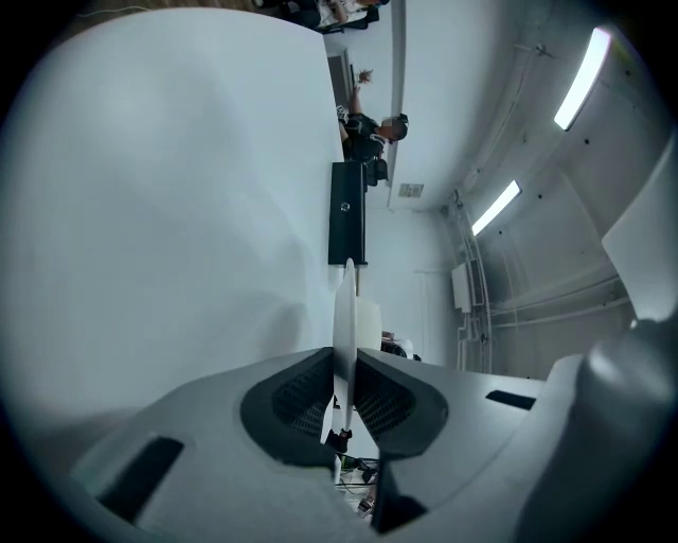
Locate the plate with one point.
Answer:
(344, 309)

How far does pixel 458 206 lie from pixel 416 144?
5.287 feet

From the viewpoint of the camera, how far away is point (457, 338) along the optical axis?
280.8 cm

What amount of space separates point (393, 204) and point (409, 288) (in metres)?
2.149

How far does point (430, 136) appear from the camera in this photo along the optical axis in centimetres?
204.3

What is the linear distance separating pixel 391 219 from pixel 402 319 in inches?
95.60

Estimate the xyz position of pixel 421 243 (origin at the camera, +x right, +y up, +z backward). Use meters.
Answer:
(1.964, 0.631, -3.550)

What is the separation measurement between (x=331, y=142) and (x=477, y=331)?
137.70 inches

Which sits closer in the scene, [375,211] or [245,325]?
[245,325]

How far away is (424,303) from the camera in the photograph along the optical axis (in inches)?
123.67

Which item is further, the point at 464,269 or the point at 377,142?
the point at 464,269

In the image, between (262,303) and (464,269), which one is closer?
(262,303)

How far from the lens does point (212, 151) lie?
0.065 meters

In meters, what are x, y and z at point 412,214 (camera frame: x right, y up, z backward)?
(1.905, 1.421, -3.800)

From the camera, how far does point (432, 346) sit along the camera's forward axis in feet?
9.354

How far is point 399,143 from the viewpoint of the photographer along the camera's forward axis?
2319 mm

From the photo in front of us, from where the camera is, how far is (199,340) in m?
0.067

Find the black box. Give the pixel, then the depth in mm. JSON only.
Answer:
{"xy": [346, 213], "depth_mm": 322}

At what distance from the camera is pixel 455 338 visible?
2817 mm
